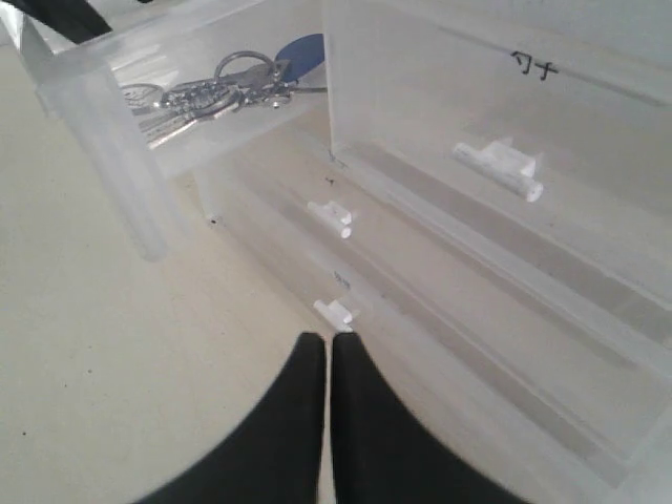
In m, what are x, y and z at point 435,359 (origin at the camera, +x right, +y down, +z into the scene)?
(0.057, 0.073, 0.293)

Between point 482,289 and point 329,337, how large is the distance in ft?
0.339

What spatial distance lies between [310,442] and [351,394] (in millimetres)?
15

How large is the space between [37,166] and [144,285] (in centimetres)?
21.2

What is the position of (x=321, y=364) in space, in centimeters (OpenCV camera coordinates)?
(-0.2, 2.6, 10.0)

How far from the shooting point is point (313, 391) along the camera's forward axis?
8.9 cm

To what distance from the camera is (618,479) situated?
0.242 metres

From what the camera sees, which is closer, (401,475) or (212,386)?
(401,475)

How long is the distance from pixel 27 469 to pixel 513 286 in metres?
0.289

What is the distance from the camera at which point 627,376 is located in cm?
28.3

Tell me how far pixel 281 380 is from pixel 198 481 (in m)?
0.029

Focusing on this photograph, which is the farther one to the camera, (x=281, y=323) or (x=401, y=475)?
(x=281, y=323)

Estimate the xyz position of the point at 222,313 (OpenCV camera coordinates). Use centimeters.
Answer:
(-7.1, 5.3, 32.9)

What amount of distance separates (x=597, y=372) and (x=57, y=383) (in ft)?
0.991

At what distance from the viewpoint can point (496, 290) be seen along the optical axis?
0.330 metres

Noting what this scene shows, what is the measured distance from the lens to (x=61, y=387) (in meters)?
0.295

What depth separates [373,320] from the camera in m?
0.316

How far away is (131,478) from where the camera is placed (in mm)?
253

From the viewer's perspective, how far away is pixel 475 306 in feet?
1.052

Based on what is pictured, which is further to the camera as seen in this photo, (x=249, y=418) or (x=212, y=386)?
(x=212, y=386)

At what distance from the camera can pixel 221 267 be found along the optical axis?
36.1 cm
